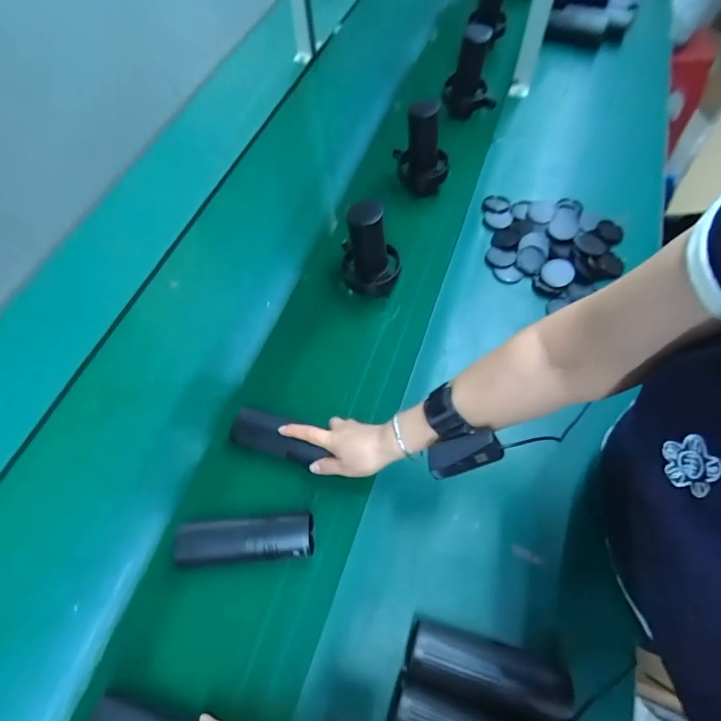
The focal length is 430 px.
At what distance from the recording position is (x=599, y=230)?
794 millimetres

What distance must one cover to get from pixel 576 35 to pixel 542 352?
1264mm

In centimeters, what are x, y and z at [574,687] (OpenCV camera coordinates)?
(22.4, 34.2, 44.3)

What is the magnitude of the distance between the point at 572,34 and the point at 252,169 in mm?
955

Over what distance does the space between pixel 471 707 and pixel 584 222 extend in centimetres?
77.4

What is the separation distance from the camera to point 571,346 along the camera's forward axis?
36.1 centimetres

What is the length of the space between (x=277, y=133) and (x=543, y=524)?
1.13m

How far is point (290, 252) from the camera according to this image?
1.54 metres

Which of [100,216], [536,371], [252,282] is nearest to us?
[536,371]

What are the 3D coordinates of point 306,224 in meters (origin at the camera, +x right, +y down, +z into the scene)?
(-0.181, -0.460, 1.448)

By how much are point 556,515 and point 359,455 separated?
0.27 metres

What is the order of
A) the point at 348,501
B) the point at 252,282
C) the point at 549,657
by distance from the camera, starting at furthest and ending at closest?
the point at 252,282, the point at 348,501, the point at 549,657

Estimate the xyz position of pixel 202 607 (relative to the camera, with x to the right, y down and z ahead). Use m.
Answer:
(-0.196, 0.308, 0.537)

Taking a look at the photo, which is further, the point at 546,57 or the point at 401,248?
the point at 546,57

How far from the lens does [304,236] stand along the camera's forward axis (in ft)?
4.89

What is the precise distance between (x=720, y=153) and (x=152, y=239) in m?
1.31

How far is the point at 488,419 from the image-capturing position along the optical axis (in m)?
0.42

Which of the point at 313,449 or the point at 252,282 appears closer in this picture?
the point at 313,449

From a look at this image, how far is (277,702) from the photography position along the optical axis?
19.21 inches

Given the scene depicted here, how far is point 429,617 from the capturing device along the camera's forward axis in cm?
51.4

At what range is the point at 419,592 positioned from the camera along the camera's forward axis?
530mm

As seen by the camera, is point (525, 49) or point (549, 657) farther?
point (525, 49)

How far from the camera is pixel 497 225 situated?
82.0cm
